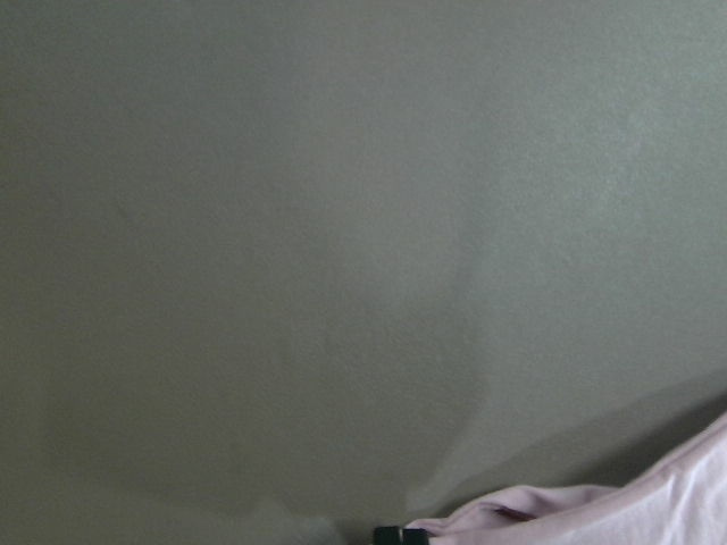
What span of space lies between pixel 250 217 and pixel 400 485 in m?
0.099

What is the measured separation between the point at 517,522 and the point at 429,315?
0.242ft

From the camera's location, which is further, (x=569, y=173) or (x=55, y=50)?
(x=569, y=173)

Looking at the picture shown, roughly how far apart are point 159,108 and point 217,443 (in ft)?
0.338

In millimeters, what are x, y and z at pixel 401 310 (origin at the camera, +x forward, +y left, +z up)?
(170, -12, -11)

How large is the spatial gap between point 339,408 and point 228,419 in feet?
0.112

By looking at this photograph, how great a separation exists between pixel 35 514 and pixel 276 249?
4.13 inches

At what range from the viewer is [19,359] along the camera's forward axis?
151mm

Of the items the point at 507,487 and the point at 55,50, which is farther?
the point at 507,487

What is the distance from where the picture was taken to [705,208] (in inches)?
7.46

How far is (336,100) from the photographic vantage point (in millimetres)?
167

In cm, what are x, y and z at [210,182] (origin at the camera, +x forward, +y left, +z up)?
(15.9, 4.6, 2.8)

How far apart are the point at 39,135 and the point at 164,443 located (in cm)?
9.8

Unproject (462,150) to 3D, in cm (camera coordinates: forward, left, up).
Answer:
(17.3, -3.2, 4.1)

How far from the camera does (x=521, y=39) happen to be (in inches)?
6.98

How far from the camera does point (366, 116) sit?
0.168 metres

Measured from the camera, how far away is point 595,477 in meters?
0.184

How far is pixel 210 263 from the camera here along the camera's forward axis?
159 millimetres

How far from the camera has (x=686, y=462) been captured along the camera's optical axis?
17.9 centimetres

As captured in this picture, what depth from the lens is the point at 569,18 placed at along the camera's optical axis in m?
0.180
